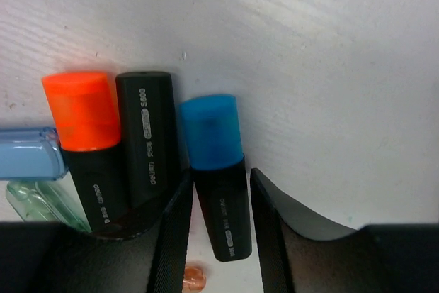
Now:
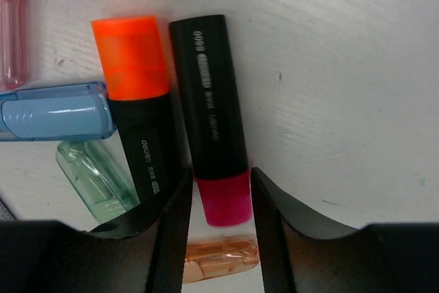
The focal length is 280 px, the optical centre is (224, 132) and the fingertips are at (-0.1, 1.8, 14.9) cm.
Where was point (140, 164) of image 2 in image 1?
[93, 205]
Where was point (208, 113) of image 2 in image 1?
[148, 161]
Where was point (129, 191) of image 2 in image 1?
[83, 225]
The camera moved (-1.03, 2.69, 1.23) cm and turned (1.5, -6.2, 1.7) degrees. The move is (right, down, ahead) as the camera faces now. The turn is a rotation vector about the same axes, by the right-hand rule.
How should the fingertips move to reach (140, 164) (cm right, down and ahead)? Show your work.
In image 1: (93, 205)
Lens distortion: small
Corrected for the turn = (93, 205) rotated by (-1.5, 6.2, -1.7) degrees = (130, 213)
Parallax in y = 213 - 164 = 49 px
Pixels from centre = 213 - 132 = 81 px
Depth = (focal length * move down - pixels from centre * move ahead) / parallax = (280 * 2.69 - 81 * 1.23) / 49 = (753.2 - 99.63) / 49 = 653.57 / 49 = 13.3 cm
Right of the camera = (x - centre x) * depth / focal length = (140 - 224) * 13.3 / 280 = -4.0 cm
Down from the camera = (y - centre y) * depth / focal length = (164 - 132) * 13.3 / 280 = 1.5 cm
From the fingertips = (right, down, depth) - fingertips = (-4.0, 1.5, 13.3) - (-0.1, 1.8, 14.9) = (-3.9, -0.3, -1.6) cm
Would the fingertips close on that exact spot? maybe
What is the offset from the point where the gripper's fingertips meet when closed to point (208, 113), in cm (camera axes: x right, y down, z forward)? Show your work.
In image 1: (148, 161)
Lens distortion: small
Corrected for the turn = (148, 161) rotated by (-1.5, 6.2, -1.7) degrees = (181, 169)
Parallax in y = 169 - 113 = 56 px
Pixels from centre = 169 - 132 = 37 px
Depth = (focal length * move down - pixels from centre * move ahead) / parallax = (280 * 2.69 - 37 * 1.23) / 56 = (753.2 - 45.51) / 56 = 707.69 / 56 = 12.6 cm
Right of the camera = (x - centre x) * depth / focal length = (208 - 224) * 12.6 / 280 = -0.7 cm
Down from the camera = (y - centre y) * depth / focal length = (113 - 132) * 12.6 / 280 = -0.9 cm
From the fingertips = (right, down, depth) - fingertips = (-0.7, -0.9, 12.6) - (-0.1, 1.8, 14.9) = (-0.6, -2.7, -2.3) cm
Would the fingertips close on that exact spot? no
